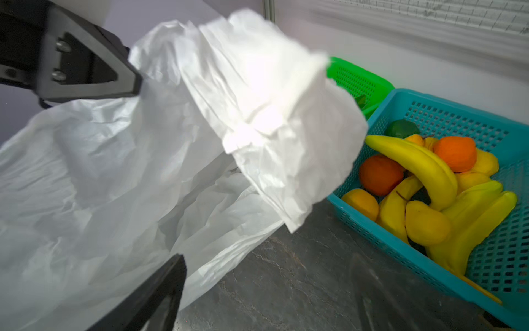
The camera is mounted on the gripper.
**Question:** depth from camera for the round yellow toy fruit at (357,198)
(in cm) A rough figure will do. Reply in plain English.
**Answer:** Looking through the camera, the round yellow toy fruit at (357,198) is about 33 cm away.

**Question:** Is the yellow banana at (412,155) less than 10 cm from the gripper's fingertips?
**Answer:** No.

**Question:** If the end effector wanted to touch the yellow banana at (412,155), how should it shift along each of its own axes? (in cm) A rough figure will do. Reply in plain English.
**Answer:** The hand-frame displacement from the fingertips to the yellow banana at (412,155) is 23 cm to the right, 4 cm down and 20 cm forward.

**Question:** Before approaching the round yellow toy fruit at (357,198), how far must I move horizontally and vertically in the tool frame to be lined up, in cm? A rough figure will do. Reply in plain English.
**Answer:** The sideways and vertical offset from the gripper's axis to the round yellow toy fruit at (357,198) is 16 cm to the right and 12 cm down.

